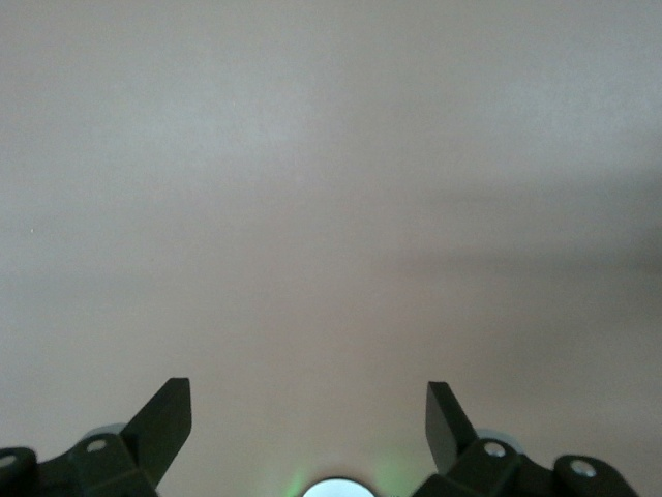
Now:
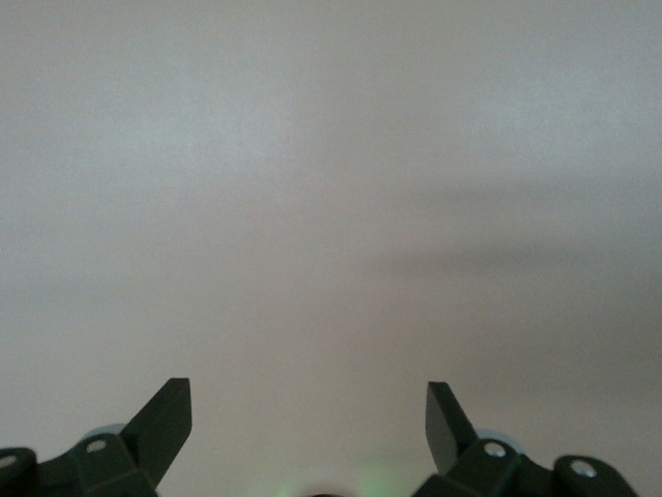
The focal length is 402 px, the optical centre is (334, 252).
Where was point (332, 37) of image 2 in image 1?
[353, 23]
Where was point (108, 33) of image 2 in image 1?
[135, 21]
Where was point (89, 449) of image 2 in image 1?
on the gripper
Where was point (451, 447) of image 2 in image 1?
on the gripper
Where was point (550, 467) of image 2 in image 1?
on the gripper
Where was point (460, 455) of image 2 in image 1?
on the gripper
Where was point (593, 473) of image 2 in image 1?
on the gripper
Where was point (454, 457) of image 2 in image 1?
on the gripper
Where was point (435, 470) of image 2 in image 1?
on the gripper
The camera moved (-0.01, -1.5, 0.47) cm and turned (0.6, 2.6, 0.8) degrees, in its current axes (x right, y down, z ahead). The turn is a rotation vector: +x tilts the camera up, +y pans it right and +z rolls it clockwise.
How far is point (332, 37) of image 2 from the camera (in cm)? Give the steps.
Match in image 1: (353, 23)
Lens distortion: small
Without the rotation = (353, 23) rotated by (-0.6, -2.6, -0.8) degrees = (332, 29)
Shift in y = 29 − 37 = -8 px, too small to triangulate
Depth ≈ 53.7 cm
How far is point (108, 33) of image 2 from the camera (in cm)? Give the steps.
Match in image 1: (135, 21)
Lens distortion: small
Without the rotation = (135, 21) rotated by (-0.6, -2.6, -0.8) degrees = (110, 24)
Shift in y = 24 − 33 = -9 px, too small to triangulate
Depth ≈ 53.9 cm
